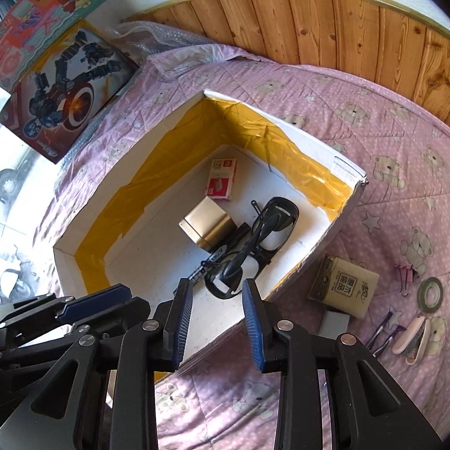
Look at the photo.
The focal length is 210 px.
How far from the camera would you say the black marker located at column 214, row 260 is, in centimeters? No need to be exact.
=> 27
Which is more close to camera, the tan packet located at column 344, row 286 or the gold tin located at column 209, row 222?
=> tan packet
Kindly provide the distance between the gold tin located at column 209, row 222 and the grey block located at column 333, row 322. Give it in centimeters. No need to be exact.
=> 19
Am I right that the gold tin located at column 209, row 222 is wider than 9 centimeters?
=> No
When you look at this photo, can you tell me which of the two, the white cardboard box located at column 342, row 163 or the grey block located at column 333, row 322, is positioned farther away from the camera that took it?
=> grey block
